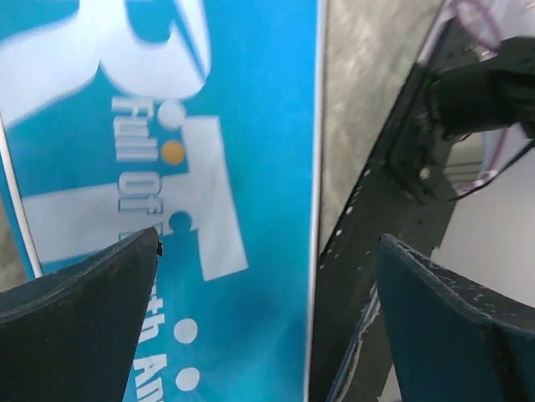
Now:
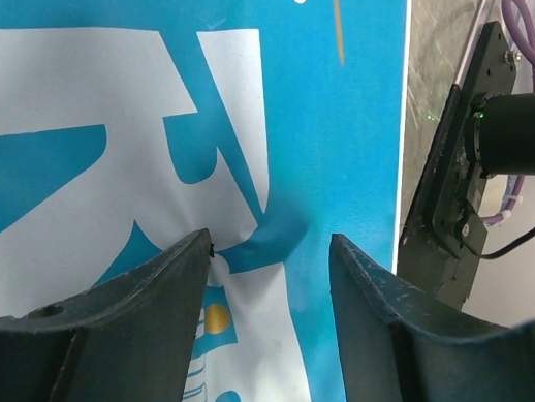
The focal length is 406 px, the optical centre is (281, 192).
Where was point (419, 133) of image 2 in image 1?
[382, 90]
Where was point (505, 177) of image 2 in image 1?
[479, 153]
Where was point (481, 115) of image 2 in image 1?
[439, 82]
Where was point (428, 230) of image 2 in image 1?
[390, 170]
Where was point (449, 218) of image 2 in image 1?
[412, 164]
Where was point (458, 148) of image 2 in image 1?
[418, 107]
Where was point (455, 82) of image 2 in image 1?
[419, 59]
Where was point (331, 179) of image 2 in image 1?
[287, 83]
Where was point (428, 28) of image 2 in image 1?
[389, 11]
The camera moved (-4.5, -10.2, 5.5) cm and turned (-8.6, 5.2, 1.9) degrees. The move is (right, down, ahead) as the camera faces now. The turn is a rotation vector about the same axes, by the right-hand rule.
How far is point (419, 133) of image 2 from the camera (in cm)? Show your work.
Same point in image 1: (382, 90)
Lens distortion: small
Without the rotation = (382, 90) rotated by (8.6, -5.2, -1.9) degrees = (343, 22)
Shift in y = 22 - 133 = -111 px
Pixels from centre = 22 - 192 = -170 px
Depth = (focal length * move down - pixels from centre * move ahead) / shift = (406 * (-10.2) - (-170) * 5.5) / (-111) = (-4141.2 - (-935)) / (-111) = -3206.2 / (-111) = 28.9 cm
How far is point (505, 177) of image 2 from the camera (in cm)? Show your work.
Same point in image 1: (479, 153)
Lens distortion: small
Without the rotation = (479, 153) rotated by (8.6, -5.2, -1.9) degrees = (437, 87)
Shift in y = 87 - 177 = -90 px
Pixels from centre = 87 - 192 = -105 px
Depth = (focal length * move down - pixels from centre * move ahead) / shift = (406 * (-10.2) - (-105) * 5.5) / (-90) = (-4141.2 - (-577.5)) / (-90) = -3563.7 / (-90) = 39.6 cm
